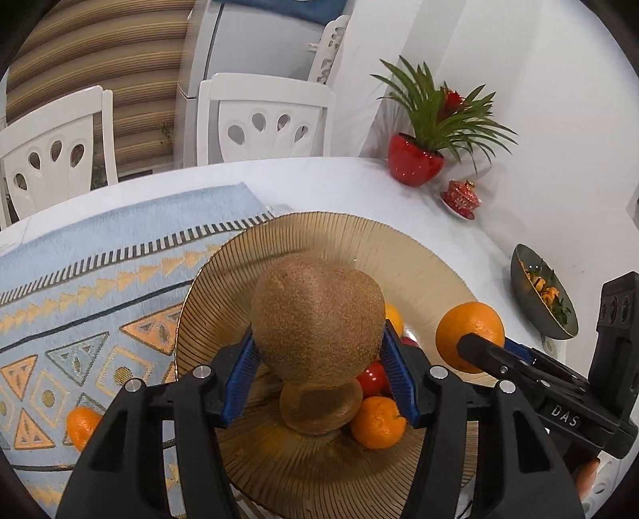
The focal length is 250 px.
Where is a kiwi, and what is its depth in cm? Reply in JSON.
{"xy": [318, 319], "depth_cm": 8.2}
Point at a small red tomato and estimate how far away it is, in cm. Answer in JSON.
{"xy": [371, 381], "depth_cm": 18.1}
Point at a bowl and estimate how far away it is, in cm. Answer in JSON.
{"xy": [526, 296], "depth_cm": 35.4}
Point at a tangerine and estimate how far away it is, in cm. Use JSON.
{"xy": [378, 426], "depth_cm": 14.8}
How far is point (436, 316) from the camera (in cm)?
24.4
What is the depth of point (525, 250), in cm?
45.4
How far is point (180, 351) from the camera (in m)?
0.120
